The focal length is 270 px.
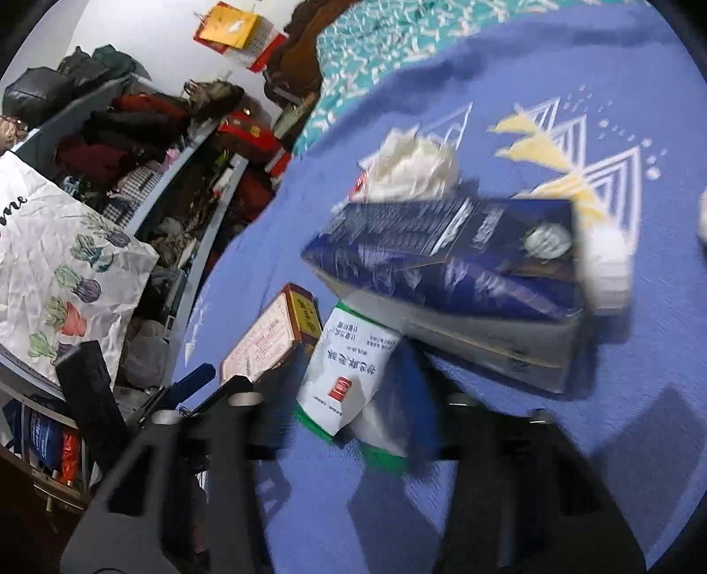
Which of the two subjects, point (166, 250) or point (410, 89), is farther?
point (166, 250)

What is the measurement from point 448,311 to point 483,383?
48mm

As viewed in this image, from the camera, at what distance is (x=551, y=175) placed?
0.108m

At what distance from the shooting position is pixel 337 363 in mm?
141

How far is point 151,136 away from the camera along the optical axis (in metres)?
1.061

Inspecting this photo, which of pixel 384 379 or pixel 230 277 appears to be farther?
pixel 230 277

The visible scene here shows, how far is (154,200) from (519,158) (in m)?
1.414

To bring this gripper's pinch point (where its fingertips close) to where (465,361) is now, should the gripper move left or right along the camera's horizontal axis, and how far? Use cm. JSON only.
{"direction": "right", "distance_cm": 4.6}

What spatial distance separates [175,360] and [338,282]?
0.975 metres

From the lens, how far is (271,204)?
47.2 cm

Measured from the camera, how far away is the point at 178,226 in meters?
1.187

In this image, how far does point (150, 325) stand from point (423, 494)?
1.089 m

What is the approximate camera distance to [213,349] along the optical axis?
1.143 ft

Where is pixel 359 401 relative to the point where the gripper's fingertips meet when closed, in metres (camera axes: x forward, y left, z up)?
(-0.007, -0.002, -0.020)

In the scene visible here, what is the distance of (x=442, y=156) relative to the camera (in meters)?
0.128

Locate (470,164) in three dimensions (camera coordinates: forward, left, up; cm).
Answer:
(15.8, -7.8, 8.1)

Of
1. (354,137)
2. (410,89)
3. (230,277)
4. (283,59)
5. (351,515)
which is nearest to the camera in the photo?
(351,515)

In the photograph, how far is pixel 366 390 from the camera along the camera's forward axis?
123 millimetres

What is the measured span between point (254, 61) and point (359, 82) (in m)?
1.619

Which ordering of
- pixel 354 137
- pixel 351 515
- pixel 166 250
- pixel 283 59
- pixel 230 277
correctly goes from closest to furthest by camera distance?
pixel 351 515 < pixel 354 137 < pixel 230 277 < pixel 166 250 < pixel 283 59

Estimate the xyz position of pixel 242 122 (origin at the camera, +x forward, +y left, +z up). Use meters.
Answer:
(1.523, 0.761, 1.117)

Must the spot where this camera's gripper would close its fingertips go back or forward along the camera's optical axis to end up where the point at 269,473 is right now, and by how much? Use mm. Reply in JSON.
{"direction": "forward", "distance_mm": 26}

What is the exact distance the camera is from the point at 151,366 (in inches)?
28.63

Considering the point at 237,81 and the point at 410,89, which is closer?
the point at 410,89

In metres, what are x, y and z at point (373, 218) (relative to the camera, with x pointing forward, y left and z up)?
(0.109, -0.008, 0.027)

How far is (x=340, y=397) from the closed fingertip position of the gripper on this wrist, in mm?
22

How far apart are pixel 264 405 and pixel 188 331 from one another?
0.583 m
